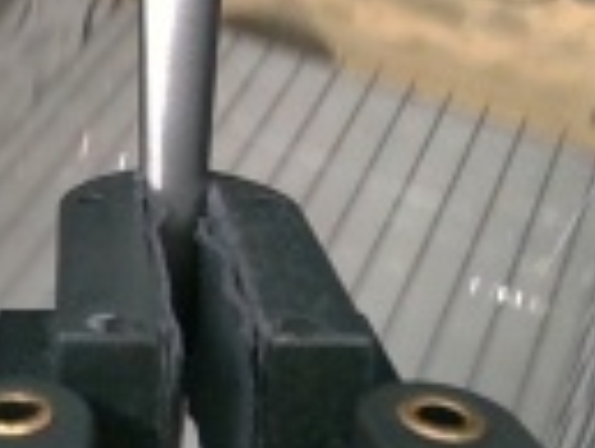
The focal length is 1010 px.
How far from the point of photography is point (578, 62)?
0.278 meters

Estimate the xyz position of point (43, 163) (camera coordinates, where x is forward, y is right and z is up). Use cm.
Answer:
(25.7, -6.6, 1.6)

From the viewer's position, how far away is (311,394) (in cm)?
7.5

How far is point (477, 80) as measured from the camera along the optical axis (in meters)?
0.289

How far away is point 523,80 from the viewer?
0.935 feet

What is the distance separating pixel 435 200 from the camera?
26.9cm

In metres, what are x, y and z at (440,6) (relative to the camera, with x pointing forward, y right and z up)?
(0.282, 0.037, 0.058)

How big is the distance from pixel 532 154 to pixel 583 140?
0.014 meters

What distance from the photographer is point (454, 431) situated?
0.237 feet

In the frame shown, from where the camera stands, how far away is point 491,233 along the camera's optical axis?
0.265 m

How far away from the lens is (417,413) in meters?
0.073

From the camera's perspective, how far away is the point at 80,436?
6.4 cm

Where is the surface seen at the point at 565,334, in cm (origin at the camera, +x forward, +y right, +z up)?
(24.9, 5.9, -2.5)
